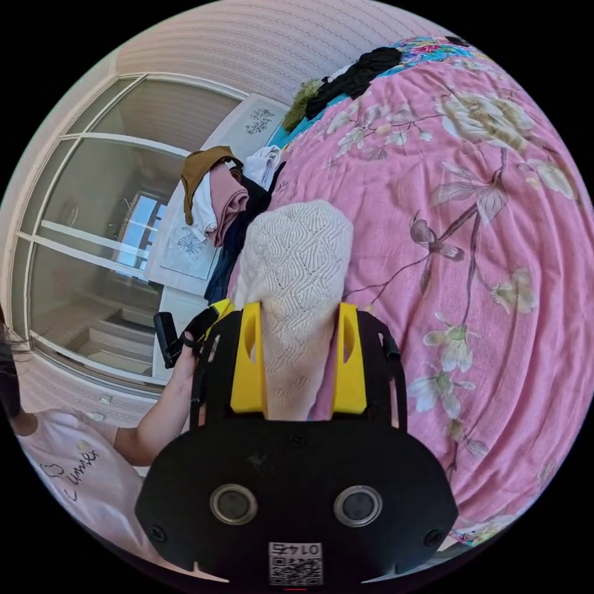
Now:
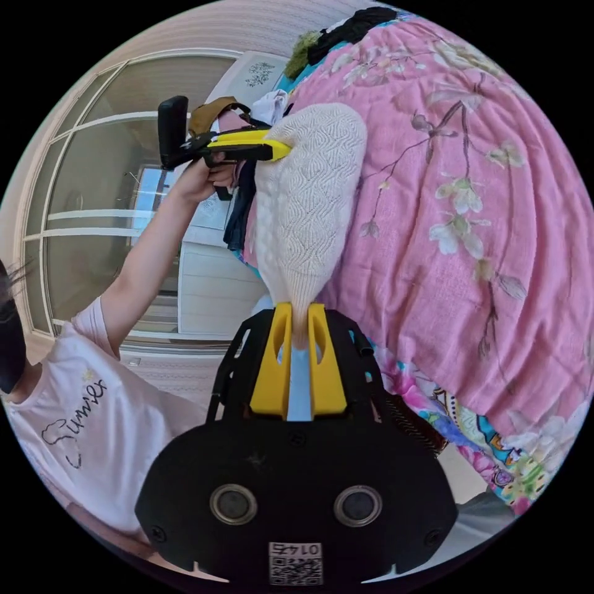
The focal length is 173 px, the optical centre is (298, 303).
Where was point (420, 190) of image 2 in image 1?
[408, 328]
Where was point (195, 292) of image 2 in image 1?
hidden
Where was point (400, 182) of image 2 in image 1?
[387, 310]
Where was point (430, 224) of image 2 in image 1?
[411, 377]
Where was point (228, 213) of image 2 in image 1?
[212, 263]
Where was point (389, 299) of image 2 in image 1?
hidden
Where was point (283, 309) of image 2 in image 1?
moved
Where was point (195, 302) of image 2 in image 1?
hidden
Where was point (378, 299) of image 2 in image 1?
hidden
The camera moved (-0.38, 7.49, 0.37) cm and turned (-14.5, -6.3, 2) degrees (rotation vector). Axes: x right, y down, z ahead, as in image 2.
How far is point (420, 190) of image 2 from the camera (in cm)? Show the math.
In image 1: (408, 328)
Lens distortion: too large to triangulate
Estimated depth ~ 9.7 cm
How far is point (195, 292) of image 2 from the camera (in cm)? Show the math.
In image 1: hidden, so can't triangulate
Estimated depth ~ 108.7 cm
